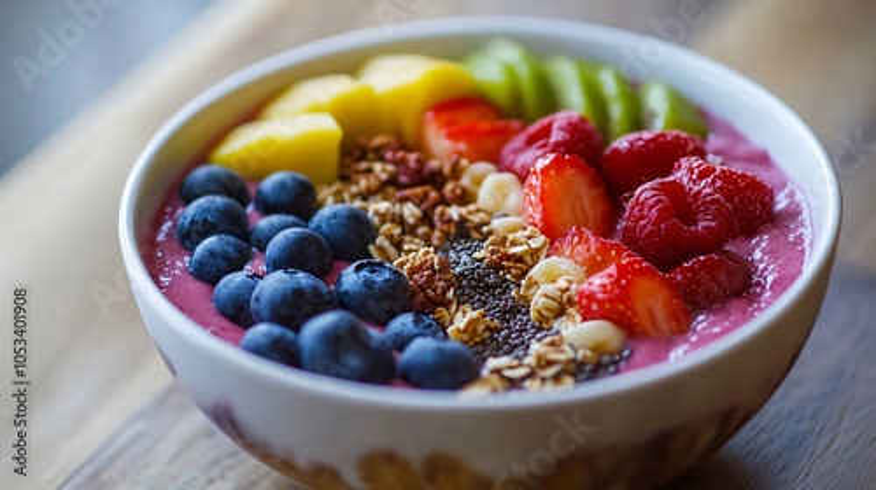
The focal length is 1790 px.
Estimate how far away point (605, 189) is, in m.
0.381
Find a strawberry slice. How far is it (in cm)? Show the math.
Pixel: (635, 300)
Edges: (580, 286), (689, 315)
Span in pixels = √((689 - 580)² + (315 - 286)²) = 113 px
Physical span ≈ 2.1 cm
Depth = focal length × physical span / span in pixels = 1790 × 2.1 / 113 = 33.3 cm
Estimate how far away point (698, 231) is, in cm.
35.7
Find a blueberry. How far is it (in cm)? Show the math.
Pixel: (346, 349)
Edges: (300, 333), (395, 368)
Span in pixels = √((395 - 300)² + (368 - 333)²) = 101 px
Physical span ≈ 1.8 cm
Depth = focal length × physical span / span in pixels = 1790 × 1.8 / 101 = 31.9 cm
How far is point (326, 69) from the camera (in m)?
0.428
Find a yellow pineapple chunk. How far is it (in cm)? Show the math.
Pixel: (284, 147)
Edges: (211, 153), (339, 144)
Span in pixels = √((339 - 211)² + (153 - 144)²) = 128 px
Physical span ≈ 2.8 cm
Depth = focal length × physical span / span in pixels = 1790 × 2.8 / 128 = 39.2 cm
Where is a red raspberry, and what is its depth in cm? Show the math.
Pixel: (675, 223)
Edges: (621, 226), (734, 217)
Span in pixels = √((734 - 621)² + (226 - 217)²) = 113 px
Physical span ≈ 2.3 cm
Depth = focal length × physical span / span in pixels = 1790 × 2.3 / 113 = 36.4 cm
